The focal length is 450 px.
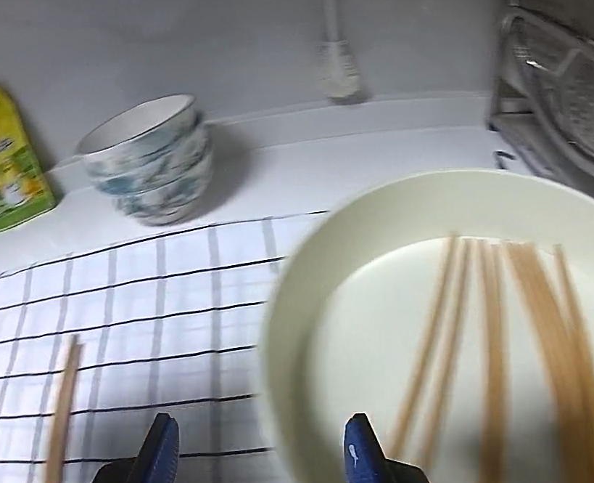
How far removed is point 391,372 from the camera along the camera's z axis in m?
0.256

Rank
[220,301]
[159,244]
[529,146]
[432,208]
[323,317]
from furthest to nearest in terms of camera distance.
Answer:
[529,146]
[159,244]
[220,301]
[432,208]
[323,317]

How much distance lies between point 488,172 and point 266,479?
10.02 inches

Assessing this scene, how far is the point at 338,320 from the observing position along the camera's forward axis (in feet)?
0.942

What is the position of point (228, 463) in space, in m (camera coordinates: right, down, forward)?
(-0.041, 0.133, 0.243)

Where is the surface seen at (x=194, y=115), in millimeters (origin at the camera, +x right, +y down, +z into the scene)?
(-87, -114, 378)

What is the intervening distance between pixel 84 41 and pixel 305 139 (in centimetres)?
27.1

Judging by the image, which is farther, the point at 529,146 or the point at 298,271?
the point at 529,146

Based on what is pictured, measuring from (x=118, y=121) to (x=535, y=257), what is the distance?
40.0cm

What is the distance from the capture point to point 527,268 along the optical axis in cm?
30.0

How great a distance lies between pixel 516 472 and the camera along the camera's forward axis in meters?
0.198

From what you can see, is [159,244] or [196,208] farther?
[196,208]

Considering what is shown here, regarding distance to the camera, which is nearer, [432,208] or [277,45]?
[432,208]

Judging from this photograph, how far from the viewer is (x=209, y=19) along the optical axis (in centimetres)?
41.4

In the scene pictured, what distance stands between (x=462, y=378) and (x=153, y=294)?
0.802 feet

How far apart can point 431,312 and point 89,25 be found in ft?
1.382

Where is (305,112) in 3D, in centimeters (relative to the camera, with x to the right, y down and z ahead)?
(1.1, -14.5, 48.8)

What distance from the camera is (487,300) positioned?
28.6 cm

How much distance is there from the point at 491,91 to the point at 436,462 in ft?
1.450

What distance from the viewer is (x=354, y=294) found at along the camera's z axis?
30.2 centimetres

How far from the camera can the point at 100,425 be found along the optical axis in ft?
0.878

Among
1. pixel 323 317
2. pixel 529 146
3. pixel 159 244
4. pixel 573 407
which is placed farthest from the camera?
pixel 529 146

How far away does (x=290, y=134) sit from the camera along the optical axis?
50.2 centimetres
